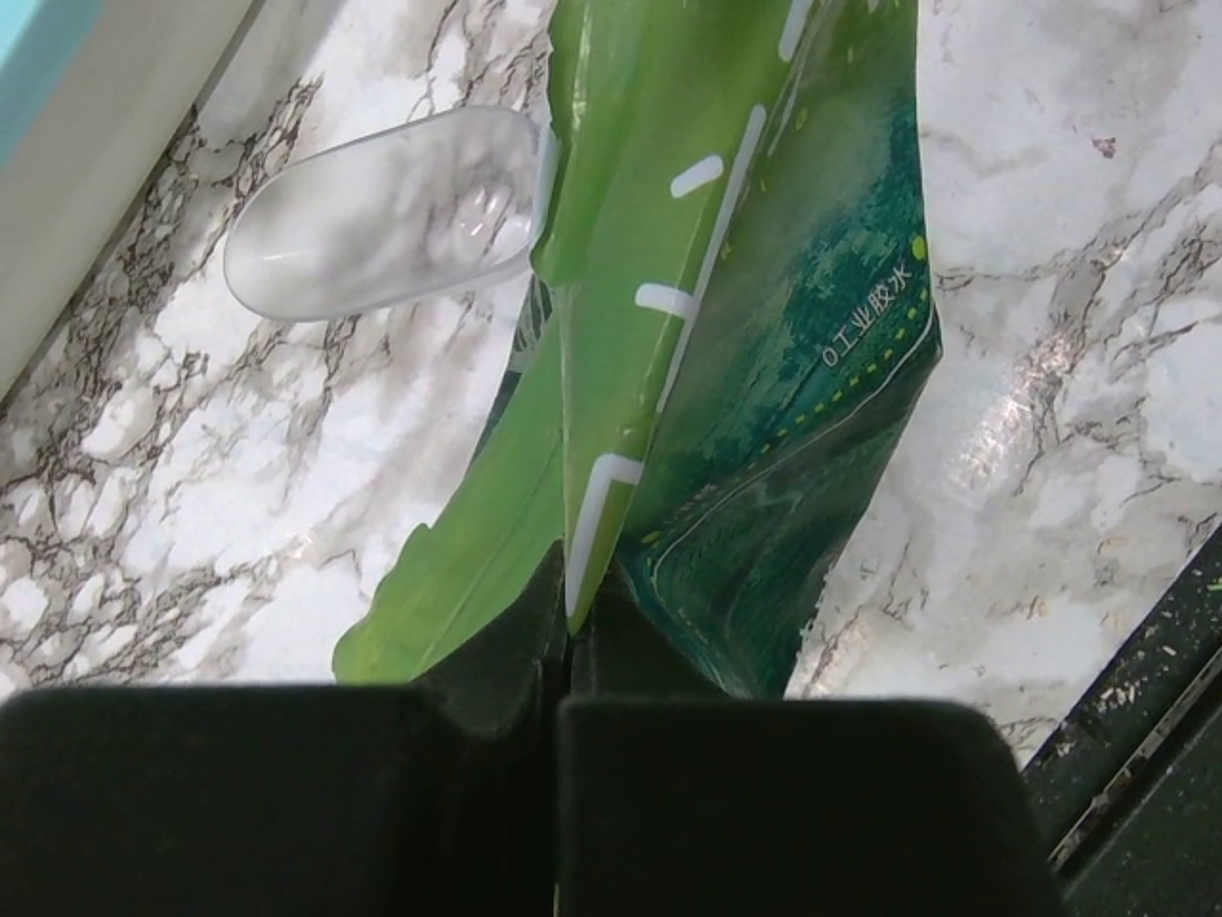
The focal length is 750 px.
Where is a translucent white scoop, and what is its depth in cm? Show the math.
Location: (413, 211)
Edge pixels: (367, 139), (403, 301)
Size in the image = sqrt((403 - 367)^2 + (301 - 139)^2) = 166 px
Actual size: about 6.8 cm
Distance = focal length * actual size / size in the image = 750 * 6.8 / 166 = 30.7 cm
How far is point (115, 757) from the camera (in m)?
0.032
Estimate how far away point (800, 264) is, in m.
0.142
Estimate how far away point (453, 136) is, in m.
0.295
